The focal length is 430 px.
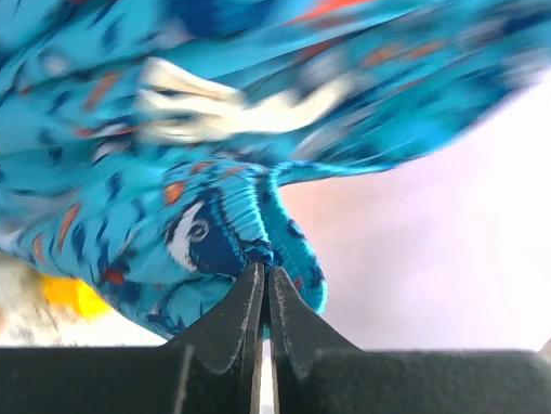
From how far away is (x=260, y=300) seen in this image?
0.108 metres

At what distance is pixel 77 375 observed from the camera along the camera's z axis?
3.1cm

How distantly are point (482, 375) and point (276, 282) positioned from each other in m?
0.094

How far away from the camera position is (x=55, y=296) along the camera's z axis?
419 mm

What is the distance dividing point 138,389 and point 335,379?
0.048 ft

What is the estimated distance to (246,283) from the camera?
12.2cm

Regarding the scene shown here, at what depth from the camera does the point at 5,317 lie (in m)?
0.391

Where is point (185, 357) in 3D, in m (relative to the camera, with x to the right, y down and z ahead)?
(-0.007, 0.012, 0.033)

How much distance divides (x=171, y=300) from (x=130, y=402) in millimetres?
154

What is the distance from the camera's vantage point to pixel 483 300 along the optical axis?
58.9cm

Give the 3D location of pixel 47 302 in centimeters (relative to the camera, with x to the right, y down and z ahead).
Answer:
(-23.9, 10.0, 43.4)

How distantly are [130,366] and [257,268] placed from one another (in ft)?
0.359

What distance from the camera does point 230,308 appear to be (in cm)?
10.1

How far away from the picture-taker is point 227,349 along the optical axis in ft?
0.251

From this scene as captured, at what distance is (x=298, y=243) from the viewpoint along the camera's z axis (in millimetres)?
161

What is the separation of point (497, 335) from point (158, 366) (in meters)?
0.641

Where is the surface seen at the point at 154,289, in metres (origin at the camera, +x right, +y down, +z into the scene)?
(-0.053, 0.037, 0.185)

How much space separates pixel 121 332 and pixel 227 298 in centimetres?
47.7
